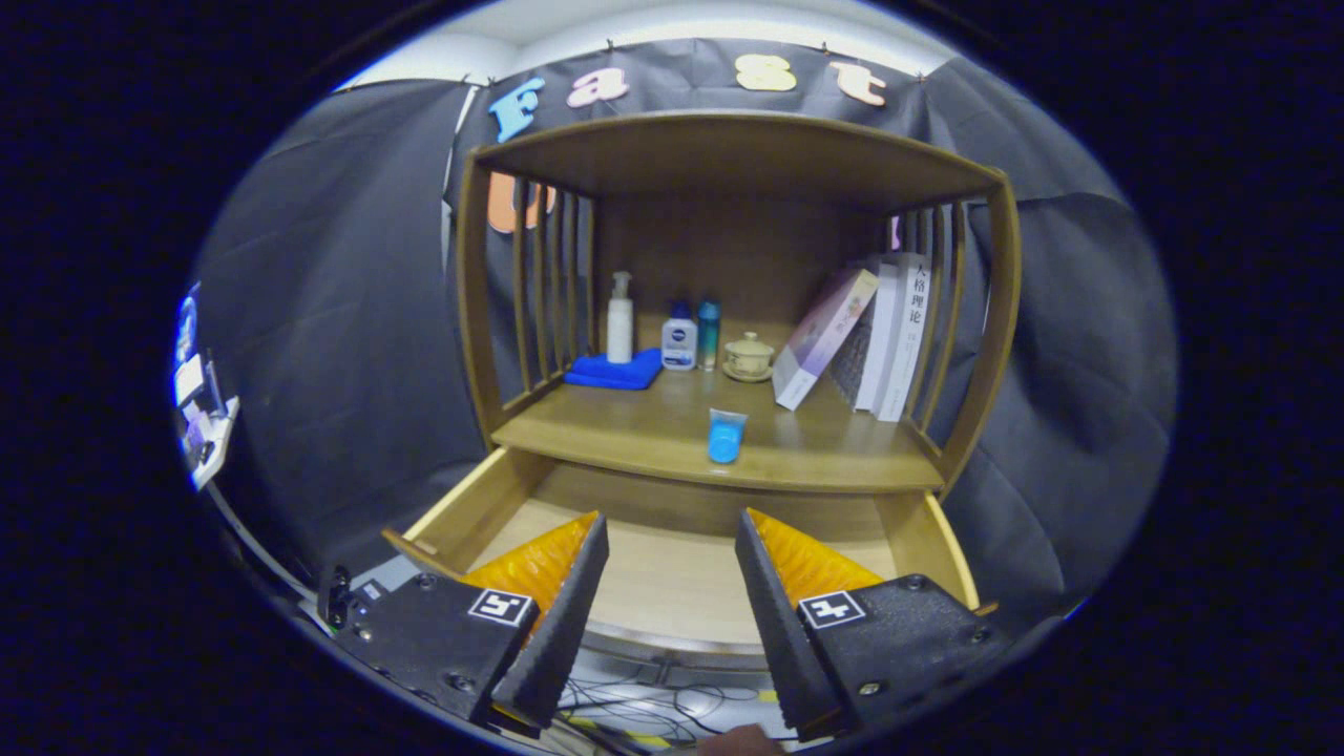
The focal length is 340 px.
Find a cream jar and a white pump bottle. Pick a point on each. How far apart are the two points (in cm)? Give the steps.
Cream jar: at (749, 357), depth ≈ 53.7 cm
White pump bottle: at (621, 319), depth ≈ 57.6 cm
Difference in the image plane ≈ 22.9 cm
Depth difference = 57.6 - 53.7 = 3.9 cm
Straight-line distance = √(difference in the image plane² + depth difference²) = √(22.9² + 3.9²) = 23.2 cm
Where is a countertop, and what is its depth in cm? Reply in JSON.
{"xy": [840, 450], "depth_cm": 34.4}
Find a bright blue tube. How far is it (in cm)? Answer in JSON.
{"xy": [726, 435], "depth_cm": 32.7}
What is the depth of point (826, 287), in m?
0.514
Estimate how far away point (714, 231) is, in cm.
54.1
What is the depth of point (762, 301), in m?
0.575
